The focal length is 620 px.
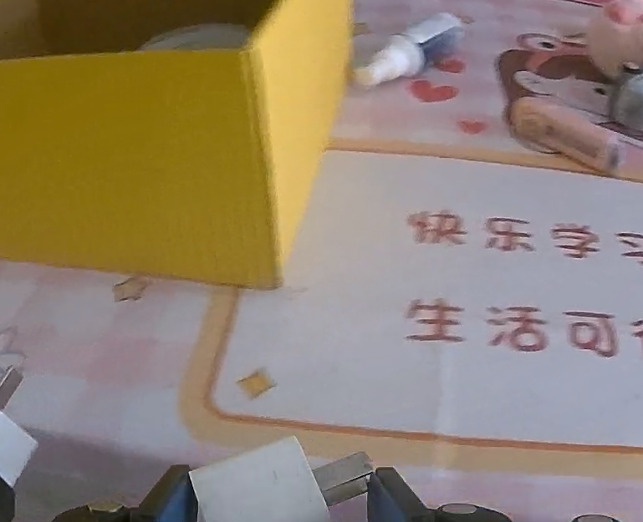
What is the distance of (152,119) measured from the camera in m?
0.231

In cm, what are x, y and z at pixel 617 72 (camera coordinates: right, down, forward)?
(22.6, -14.9, 42.7)

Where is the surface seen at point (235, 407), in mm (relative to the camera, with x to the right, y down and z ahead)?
(-34, 58, 243)

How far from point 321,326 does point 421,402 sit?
57 mm

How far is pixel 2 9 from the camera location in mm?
379

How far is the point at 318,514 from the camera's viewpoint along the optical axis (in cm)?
12.4

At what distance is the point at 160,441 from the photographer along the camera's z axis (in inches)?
9.08

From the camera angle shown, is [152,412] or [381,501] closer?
[381,501]

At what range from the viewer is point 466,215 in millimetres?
328

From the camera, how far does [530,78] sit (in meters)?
0.451

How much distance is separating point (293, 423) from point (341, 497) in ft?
0.353

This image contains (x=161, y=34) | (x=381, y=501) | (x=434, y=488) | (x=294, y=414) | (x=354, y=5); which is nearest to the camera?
(x=381, y=501)

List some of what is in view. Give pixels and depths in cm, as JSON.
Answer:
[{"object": "smaller white plug adapter", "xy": [262, 509], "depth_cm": 12.5}, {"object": "peach-coloured pen-shaped case", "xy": [563, 133], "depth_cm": 36.2}, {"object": "small white spray bottle", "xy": [409, 49], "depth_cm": 42.2}]

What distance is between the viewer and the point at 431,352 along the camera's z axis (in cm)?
26.1

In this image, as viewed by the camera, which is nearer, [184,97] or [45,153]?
[184,97]

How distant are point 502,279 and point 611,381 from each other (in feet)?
0.239

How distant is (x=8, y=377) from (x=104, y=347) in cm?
4.7

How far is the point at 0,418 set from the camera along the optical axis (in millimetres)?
148
